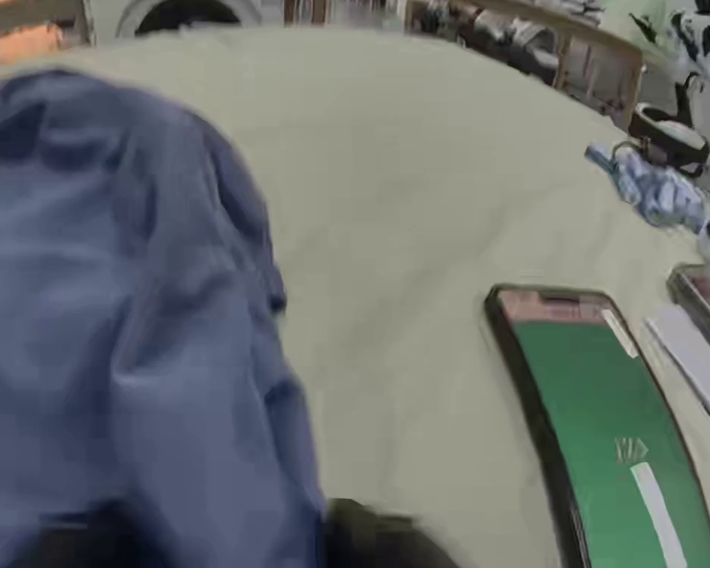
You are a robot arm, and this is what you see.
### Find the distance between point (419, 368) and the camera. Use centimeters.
15.4 cm.

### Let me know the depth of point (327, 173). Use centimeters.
25.9 cm.

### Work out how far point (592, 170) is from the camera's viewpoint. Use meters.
0.378 m.

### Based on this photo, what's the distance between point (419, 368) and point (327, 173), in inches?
5.9 in.

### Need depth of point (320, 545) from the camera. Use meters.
0.077 m.

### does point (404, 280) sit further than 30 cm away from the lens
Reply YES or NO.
NO.

